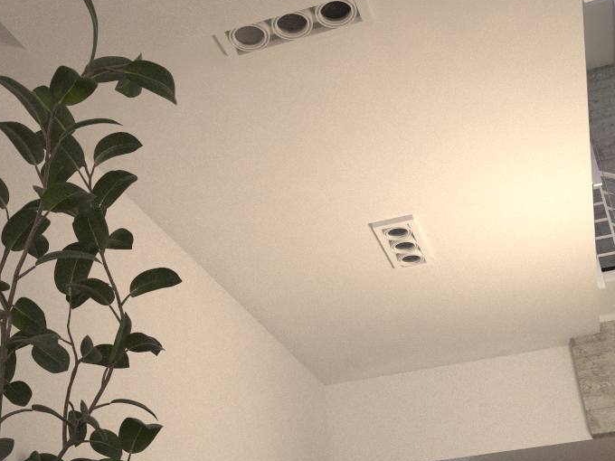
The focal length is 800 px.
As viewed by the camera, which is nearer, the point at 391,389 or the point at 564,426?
the point at 564,426

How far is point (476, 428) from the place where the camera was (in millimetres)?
6822

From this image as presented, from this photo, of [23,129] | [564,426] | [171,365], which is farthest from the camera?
[564,426]

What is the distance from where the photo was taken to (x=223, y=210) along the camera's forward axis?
467 centimetres

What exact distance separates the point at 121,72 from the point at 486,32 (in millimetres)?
1801

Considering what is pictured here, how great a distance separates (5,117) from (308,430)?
13.4 feet

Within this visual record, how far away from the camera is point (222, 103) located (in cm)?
383

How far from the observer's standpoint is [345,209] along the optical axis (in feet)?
15.5

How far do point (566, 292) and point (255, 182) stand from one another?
2.77 metres

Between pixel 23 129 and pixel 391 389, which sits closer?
pixel 23 129

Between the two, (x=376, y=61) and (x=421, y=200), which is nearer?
(x=376, y=61)

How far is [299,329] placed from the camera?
6264 mm

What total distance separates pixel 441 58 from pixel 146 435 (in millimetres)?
2068

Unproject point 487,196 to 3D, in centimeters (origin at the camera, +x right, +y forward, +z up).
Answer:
(106, 469, 20)

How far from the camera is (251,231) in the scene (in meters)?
4.90

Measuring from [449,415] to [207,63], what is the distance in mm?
4436

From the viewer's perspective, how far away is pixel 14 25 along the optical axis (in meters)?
3.16

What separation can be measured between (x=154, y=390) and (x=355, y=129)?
1.76 m

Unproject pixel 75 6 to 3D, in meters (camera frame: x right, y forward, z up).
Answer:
(-0.89, 3.09, 0.86)

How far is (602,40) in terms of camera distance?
753cm

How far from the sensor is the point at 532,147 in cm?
427

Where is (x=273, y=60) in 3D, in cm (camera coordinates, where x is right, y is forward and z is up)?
(-15, 358, 76)

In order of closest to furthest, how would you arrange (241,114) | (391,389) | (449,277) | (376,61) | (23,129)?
(23,129) → (376,61) → (241,114) → (449,277) → (391,389)
